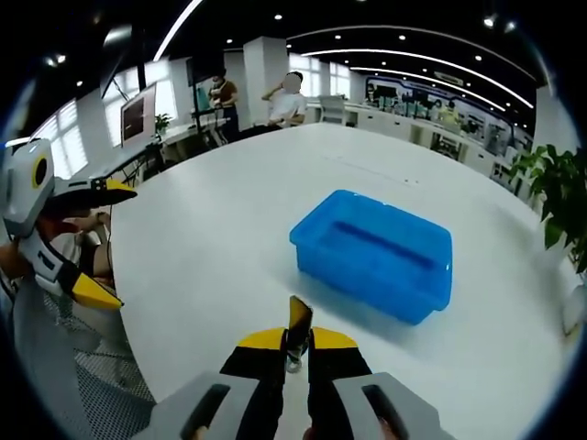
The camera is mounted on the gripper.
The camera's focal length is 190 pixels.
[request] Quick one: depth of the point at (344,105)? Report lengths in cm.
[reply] 222
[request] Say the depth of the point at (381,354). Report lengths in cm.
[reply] 14
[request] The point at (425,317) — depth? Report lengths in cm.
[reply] 14
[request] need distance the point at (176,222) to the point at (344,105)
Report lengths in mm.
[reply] 2756
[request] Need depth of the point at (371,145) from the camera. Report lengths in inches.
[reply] 25
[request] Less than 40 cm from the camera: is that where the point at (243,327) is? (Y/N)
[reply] Y.
